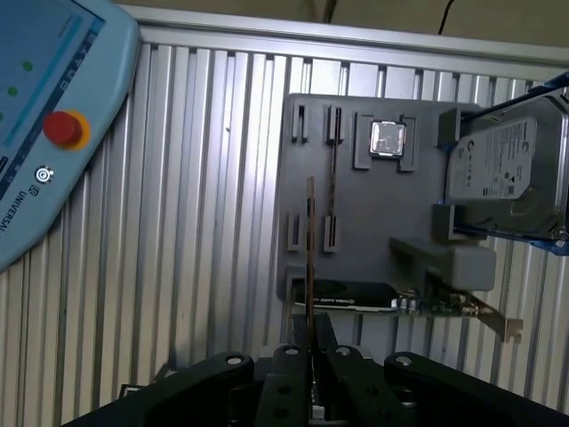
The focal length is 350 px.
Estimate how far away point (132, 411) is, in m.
0.082
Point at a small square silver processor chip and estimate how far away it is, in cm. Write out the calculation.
Pixel: (388, 133)
Opposite edges: (387, 121), (387, 157)
Size in pixels = 157 − 121 = 36 px
Actual size ≈ 3.5 cm
Depth = focal length × actual size / size in pixels = 350 × 3.5 / 36 = 34.0 cm
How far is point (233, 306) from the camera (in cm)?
37.3
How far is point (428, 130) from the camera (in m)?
0.361
